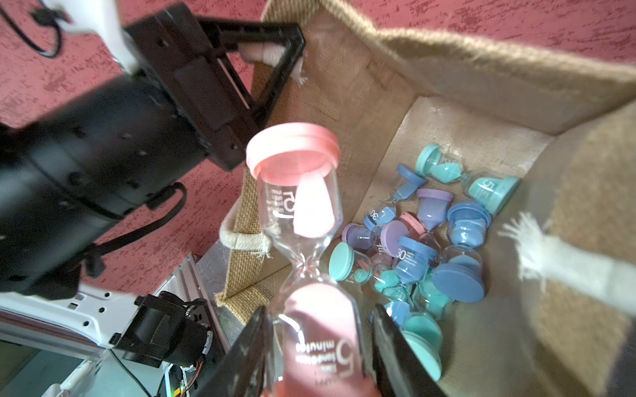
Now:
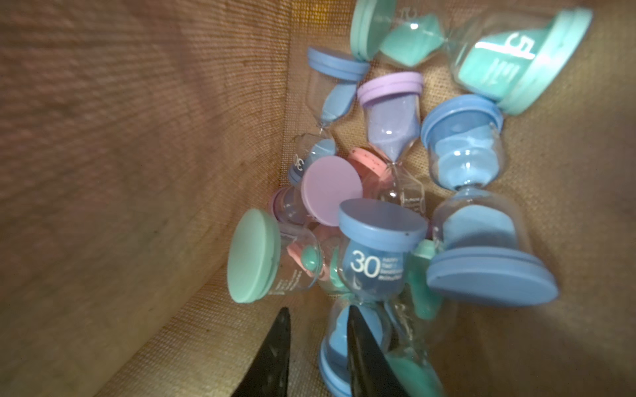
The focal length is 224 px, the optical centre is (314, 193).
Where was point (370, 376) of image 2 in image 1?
on the gripper
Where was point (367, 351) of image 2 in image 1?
on the gripper
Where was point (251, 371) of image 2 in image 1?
on the gripper
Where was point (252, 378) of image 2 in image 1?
on the gripper
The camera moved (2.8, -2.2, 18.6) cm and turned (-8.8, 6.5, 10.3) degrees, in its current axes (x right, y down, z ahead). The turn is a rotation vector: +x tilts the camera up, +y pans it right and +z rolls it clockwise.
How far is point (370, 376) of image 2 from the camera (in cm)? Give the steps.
Same point in image 1: it moves with the camera, so can't triangulate
Depth ≈ 6.2 cm
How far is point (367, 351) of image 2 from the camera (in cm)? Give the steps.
Same point in image 1: it moves with the camera, so can't triangulate
Depth ≈ 7.0 cm
